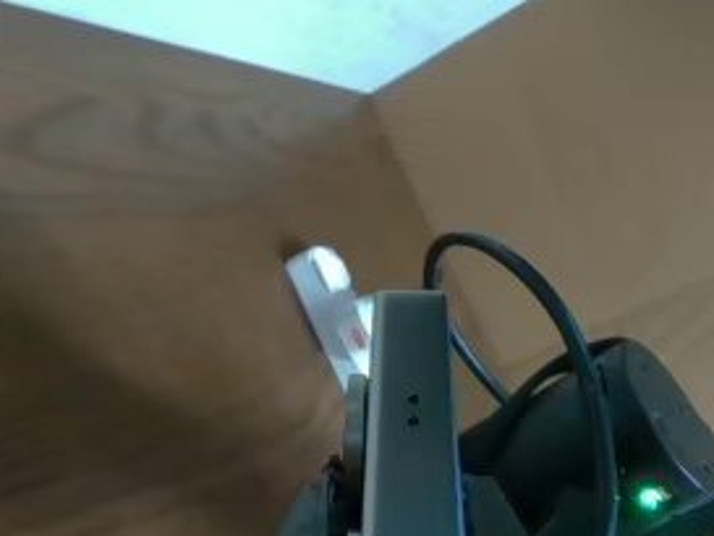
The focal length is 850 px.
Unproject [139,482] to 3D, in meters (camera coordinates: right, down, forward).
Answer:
(-0.119, 0.118, 0.487)

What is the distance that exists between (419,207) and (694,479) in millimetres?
901

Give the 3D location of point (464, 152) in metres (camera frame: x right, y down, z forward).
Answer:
(0.144, -0.154, 1.120)

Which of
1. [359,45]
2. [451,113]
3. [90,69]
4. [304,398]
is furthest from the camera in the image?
[451,113]

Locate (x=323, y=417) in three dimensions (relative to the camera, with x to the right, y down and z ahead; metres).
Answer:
(-0.026, 0.118, 0.692)

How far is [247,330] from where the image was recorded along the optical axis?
0.650 m

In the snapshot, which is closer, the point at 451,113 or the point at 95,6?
the point at 95,6

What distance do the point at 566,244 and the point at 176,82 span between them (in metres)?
0.562

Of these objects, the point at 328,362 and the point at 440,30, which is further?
the point at 440,30

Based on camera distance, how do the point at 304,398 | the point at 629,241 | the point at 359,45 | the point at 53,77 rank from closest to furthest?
the point at 53,77, the point at 304,398, the point at 359,45, the point at 629,241

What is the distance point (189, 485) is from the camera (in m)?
0.522

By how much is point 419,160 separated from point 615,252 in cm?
28.8

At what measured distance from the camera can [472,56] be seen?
3.618 ft

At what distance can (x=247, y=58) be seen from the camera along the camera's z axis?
2.810 feet

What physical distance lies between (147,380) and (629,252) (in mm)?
699

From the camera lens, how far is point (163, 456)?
0.513m

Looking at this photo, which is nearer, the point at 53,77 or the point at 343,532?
the point at 343,532

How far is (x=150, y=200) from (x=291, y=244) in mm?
187

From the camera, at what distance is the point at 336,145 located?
0.983m

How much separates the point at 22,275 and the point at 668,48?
2.673ft

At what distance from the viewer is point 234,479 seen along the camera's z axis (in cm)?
56.1

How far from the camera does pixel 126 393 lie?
1.673 ft

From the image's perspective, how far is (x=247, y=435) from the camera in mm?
593
